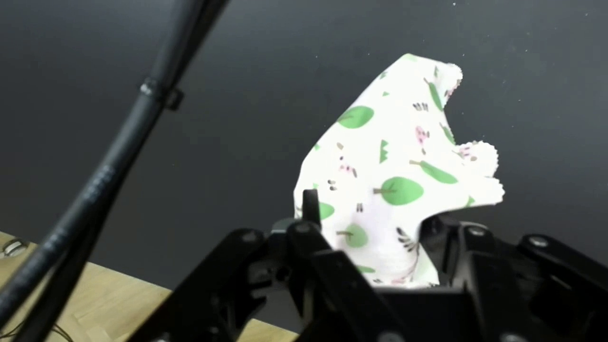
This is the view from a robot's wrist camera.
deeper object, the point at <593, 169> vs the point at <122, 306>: point at <122, 306>
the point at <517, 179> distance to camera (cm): 44.6
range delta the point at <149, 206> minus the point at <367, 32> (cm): 8.7
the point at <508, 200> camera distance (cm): 45.2
